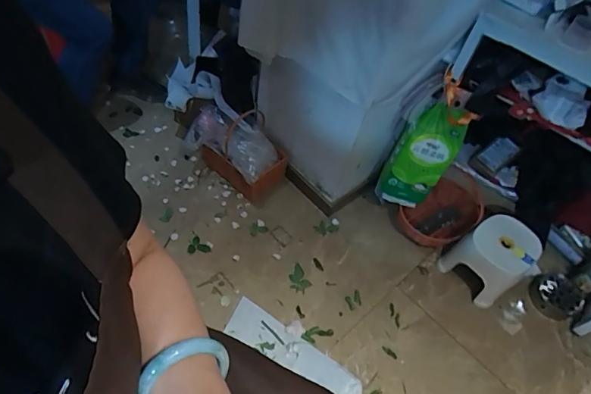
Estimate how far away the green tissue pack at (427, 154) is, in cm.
133.3
